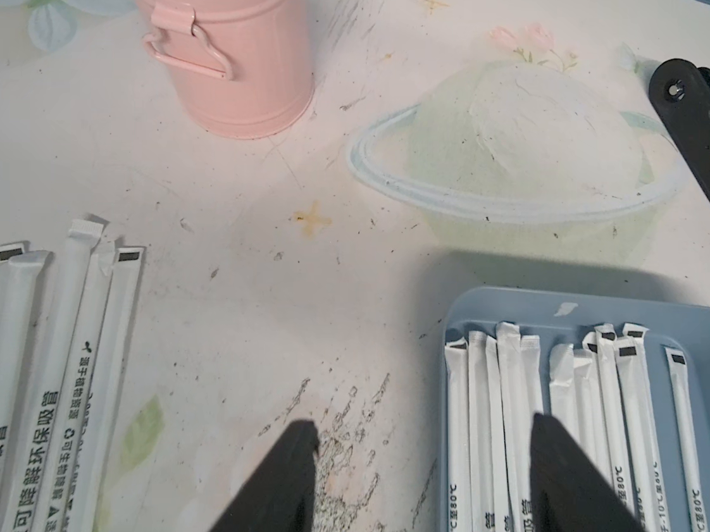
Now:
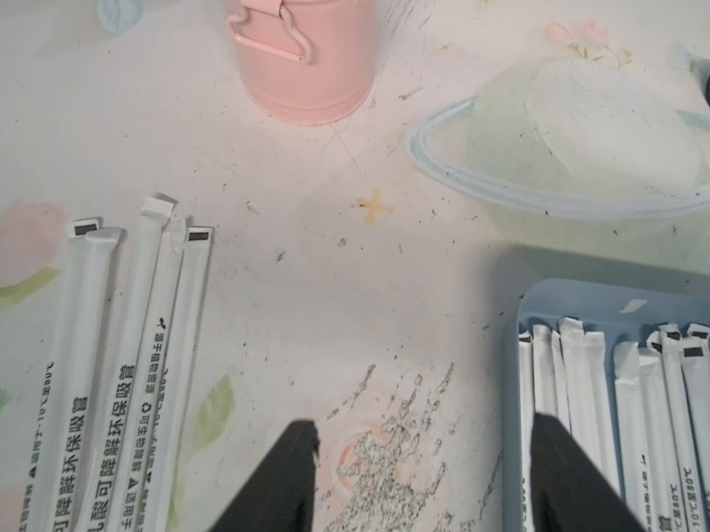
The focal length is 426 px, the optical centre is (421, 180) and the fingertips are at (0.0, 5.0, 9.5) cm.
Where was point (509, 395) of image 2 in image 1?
[441, 403]
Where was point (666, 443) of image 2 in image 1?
[598, 442]
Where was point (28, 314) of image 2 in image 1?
out of view
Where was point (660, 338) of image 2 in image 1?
[596, 338]
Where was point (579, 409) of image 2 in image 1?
[514, 413]
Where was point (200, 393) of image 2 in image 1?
[127, 416]
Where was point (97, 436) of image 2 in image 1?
[17, 465]
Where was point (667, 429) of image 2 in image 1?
[601, 429]
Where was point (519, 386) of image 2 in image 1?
[450, 394]
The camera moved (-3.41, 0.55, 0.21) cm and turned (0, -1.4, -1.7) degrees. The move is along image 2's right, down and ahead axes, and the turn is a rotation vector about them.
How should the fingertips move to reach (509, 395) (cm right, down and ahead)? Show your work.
In image 1: (441, 403)
Lens distortion: small
Without the rotation = (441, 403) rotated by (0, 1.4, 1.7) degrees = (445, 404)
Parallax in x = 445 − 509 = -64 px
Pixels from centre = 445 − 421 = 24 px
Depth = (focal length × move right − pixels from centre × move ahead) ÷ parallax = (426 × (-3.41) − 24 × 0.21) ÷ (-64) = (-1452.66 − 5.04) ÷ (-64) = -1457.7 ÷ (-64) = 22.8 cm
Right of the camera ≈ 4.7 cm
Down from the camera ≈ 10.7 cm
Offset = (right, down, depth) − fingertips = (4.7, 10.7, 22.8) − (0.0, 5.0, 9.5) = (4.7, 5.7, 13.3) cm
Is that point where the fingertips would close? no
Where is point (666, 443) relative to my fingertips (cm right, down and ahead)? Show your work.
In image 1: (598, 442)
Lens distortion: small
Without the rotation = (598, 442) rotated by (0, 1.4, 1.7) degrees = (602, 450)
Parallax in x = 602 − 666 = -64 px
Pixels from centre = 602 − 421 = 181 px
Depth = (focal length × move right − pixels from centre × move ahead) ÷ parallax = (426 × (-3.41) − 181 × 0.21) ÷ (-64) = (-1452.66 − 38.01) ÷ (-64) = -1490.67 ÷ (-64) = 23.3 cm
Right of the camera ≈ 13.4 cm
Down from the camera ≈ 13.4 cm
Offset = (right, down, depth) − fingertips = (13.4, 13.4, 23.3) − (0.0, 5.0, 9.5) = (13.4, 8.4, 13.8) cm
Is that point where the fingertips would close? no
